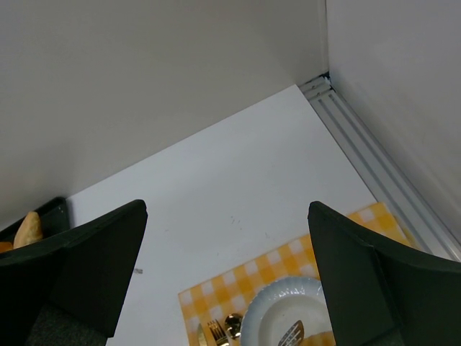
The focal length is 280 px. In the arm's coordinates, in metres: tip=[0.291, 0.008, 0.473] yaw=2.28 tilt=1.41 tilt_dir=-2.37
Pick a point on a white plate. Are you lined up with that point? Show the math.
White plate: at (292, 299)
Going straight down, the gripper lands at: (317, 298)
Gap right in the picture ~ -0.043 m
Gap up in the picture ~ -0.003 m
Picture right, in the arm's axes = (cos(yaw), sin(yaw)) = (cos(2.28), sin(2.28)) = (-0.651, 0.759)
Picture up, in the arm's axes = (-sin(yaw), cos(yaw)) = (-0.759, -0.651)
Move = gap right * picture right + gap up * picture up = -0.043 * (-0.651, 0.759) + (-0.003) * (-0.759, -0.651) = (0.030, -0.031) m
Goal = tip + move = (0.291, 0.008) + (0.030, -0.031) = (0.321, -0.023) m
Length of the move = sqrt(0.030**2 + (-0.031)**2) = 0.043 m
Lined up (within 0.02 m)? 0.043 >= 0.02, so no
